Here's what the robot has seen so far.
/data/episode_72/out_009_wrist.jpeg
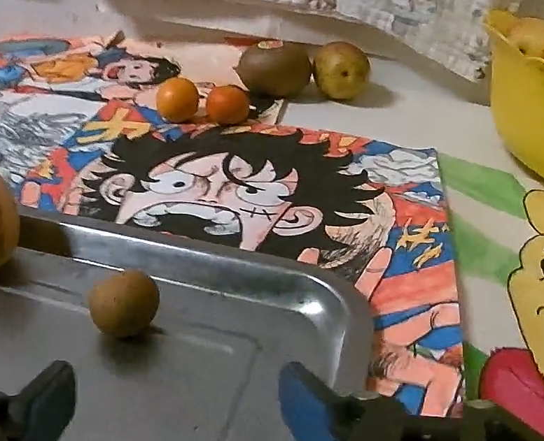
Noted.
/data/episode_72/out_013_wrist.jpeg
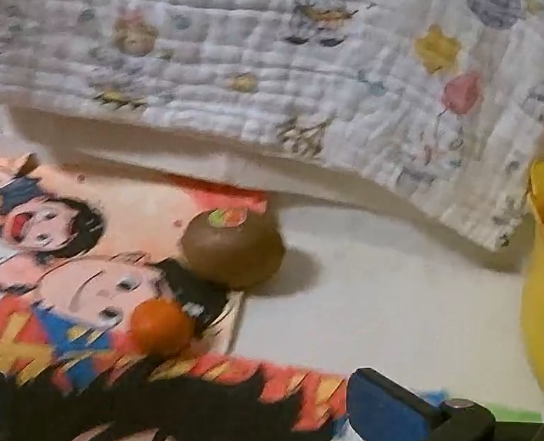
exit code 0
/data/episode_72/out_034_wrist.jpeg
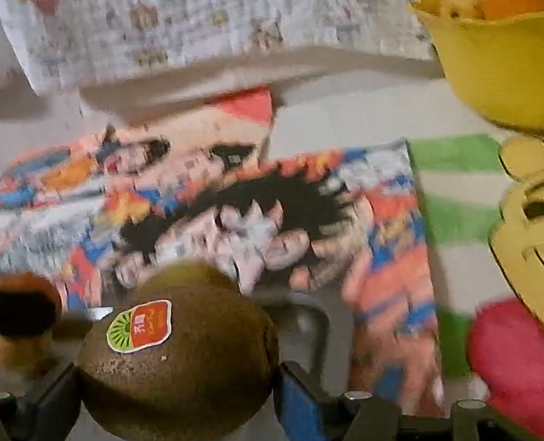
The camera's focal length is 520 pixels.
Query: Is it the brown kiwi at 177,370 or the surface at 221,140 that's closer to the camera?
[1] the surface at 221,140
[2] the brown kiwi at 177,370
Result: [2] the brown kiwi at 177,370
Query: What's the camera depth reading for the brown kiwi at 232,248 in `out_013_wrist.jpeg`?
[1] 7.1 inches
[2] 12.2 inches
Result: [2] 12.2 inches
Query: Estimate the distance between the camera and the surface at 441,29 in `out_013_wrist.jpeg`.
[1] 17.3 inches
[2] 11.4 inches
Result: [2] 11.4 inches
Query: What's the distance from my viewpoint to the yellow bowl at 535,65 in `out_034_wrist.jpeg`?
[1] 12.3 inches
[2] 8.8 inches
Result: [1] 12.3 inches
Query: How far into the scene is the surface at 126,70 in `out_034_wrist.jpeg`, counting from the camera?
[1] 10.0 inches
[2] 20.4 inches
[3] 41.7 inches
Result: [2] 20.4 inches
